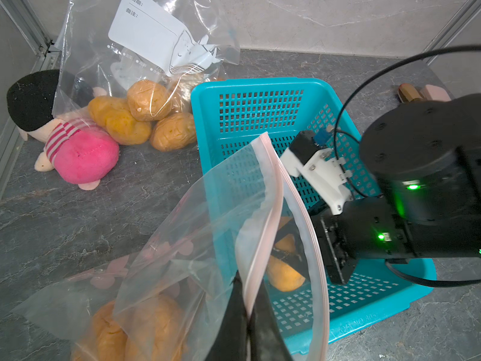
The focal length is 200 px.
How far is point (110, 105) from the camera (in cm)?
29.7
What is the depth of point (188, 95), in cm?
33.3
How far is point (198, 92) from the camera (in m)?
0.319
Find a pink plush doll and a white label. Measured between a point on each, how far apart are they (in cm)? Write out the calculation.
Pink plush doll: pixel (80, 152), depth ~ 29.2 cm
White label: pixel (145, 29), depth ~ 27.0 cm
Gap in the image plane ~ 18.5 cm
Depth gap = 29.2 - 27.0 = 2.2 cm
Total distance = sqrt(gap in the image plane**2 + depth gap**2) = sqrt(18.5**2 + 2.2**2) = 18.6 cm
